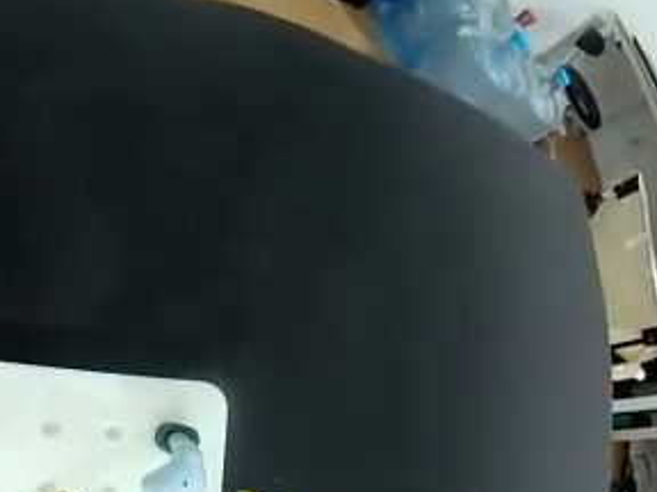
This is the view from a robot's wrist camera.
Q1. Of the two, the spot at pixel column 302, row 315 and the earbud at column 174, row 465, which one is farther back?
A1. spot at pixel column 302, row 315

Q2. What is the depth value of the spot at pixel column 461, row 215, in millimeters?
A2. 280

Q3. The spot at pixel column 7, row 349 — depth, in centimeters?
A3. 12.4

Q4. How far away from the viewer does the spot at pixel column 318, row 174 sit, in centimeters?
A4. 22.2

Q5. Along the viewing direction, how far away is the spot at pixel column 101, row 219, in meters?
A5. 0.156

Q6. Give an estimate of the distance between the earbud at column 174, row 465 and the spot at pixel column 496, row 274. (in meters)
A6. 0.228

